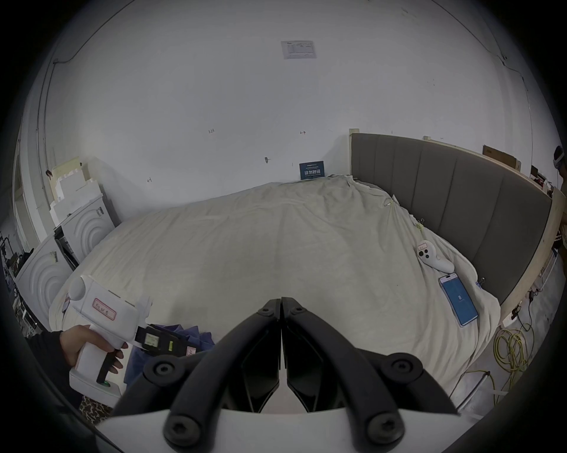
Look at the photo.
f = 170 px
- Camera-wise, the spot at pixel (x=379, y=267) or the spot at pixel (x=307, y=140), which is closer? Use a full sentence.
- Checking the spot at pixel (x=379, y=267) against the spot at pixel (x=307, y=140), the one with less depth is the spot at pixel (x=379, y=267).
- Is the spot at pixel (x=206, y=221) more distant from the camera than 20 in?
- yes
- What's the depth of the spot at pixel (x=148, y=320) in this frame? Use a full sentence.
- The spot at pixel (x=148, y=320) sits 12.4 in from the camera.
